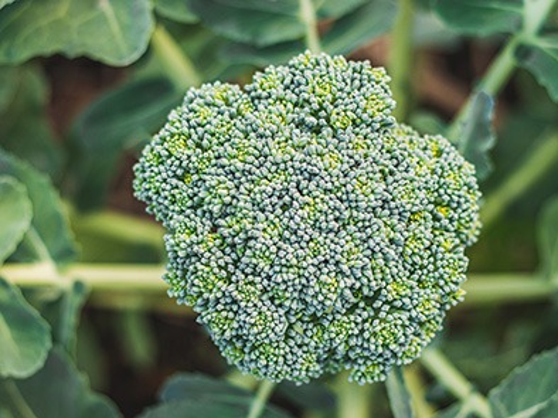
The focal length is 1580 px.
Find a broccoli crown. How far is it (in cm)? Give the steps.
Pixel: (310, 220)
Edges: (174, 109), (438, 328)
Span in pixels = √((438 − 174)² + (328 − 109)²) = 343 px
Physical span ≈ 14.1 cm
Distance from the camera = focal length × physical span ÷ span in pixels = 1580 × 14.1 ÷ 343 = 65.0 cm
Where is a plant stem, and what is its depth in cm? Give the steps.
Pixel: (489, 84)
Edges: (449, 138), (519, 38)
Span in pixels = √((519 − 449)² + (138 − 38)²) = 122 px
Physical span ≈ 5.8 cm
Distance from the camera = focal length × physical span ÷ span in pixels = 1580 × 5.8 ÷ 122 = 75.1 cm
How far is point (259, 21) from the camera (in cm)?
72.9
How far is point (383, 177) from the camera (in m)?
0.655
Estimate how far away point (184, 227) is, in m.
0.648
